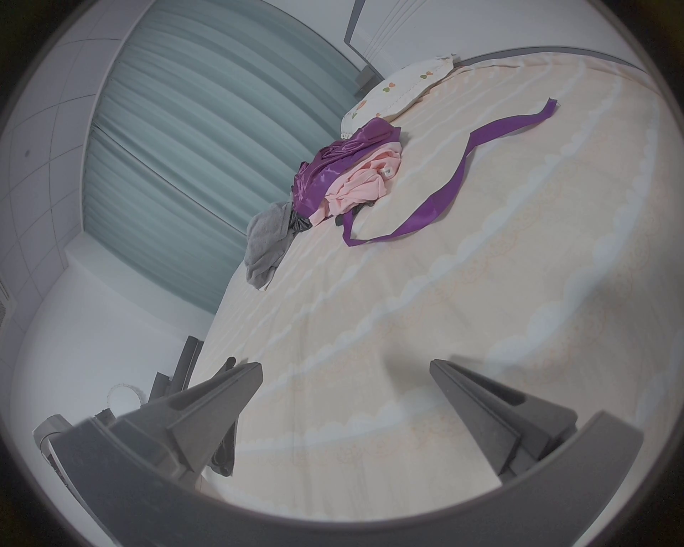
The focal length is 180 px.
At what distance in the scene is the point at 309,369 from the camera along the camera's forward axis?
7.22 inches

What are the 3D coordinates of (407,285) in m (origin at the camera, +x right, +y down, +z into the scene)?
(0.055, 0.010, 0.148)

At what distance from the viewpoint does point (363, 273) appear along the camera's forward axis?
200 millimetres

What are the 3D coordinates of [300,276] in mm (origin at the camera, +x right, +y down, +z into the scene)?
(-73, 4, 327)

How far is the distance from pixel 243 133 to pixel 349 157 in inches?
56.11

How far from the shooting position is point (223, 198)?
4.662ft

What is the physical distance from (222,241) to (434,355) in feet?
6.803

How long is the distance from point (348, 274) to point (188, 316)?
9.803 feet

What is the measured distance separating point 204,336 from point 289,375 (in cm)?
284.9

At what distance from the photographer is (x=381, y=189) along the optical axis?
0.808ft

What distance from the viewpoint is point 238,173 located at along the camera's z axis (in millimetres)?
1310

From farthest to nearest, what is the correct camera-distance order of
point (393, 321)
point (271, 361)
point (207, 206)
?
point (207, 206), point (271, 361), point (393, 321)

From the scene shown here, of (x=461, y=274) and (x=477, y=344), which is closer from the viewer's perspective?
(x=477, y=344)

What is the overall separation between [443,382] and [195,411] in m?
0.105

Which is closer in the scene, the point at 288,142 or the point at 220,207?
the point at 288,142

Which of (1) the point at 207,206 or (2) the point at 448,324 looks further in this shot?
(1) the point at 207,206

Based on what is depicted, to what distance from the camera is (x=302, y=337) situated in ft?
0.732

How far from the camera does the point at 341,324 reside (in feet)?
0.604

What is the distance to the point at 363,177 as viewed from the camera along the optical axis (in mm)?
257

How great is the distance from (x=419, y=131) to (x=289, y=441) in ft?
1.630

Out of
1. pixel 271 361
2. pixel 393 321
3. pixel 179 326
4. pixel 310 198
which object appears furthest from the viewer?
pixel 179 326

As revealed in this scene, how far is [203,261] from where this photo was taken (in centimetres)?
180.0

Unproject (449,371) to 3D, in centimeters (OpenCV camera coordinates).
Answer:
(5.1, 4.6, 7.3)
